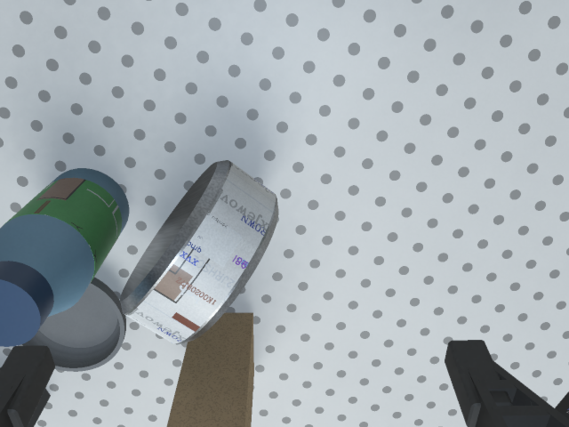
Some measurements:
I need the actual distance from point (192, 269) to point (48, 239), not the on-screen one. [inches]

about 2.4 inches

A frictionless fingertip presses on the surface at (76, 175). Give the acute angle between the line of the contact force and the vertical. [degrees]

about 89 deg

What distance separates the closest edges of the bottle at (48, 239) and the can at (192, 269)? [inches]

about 0.6 inches

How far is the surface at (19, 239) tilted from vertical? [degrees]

about 24 deg

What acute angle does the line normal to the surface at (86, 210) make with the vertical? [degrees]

about 90 deg

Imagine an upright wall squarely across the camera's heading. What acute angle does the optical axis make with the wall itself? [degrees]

about 24 deg

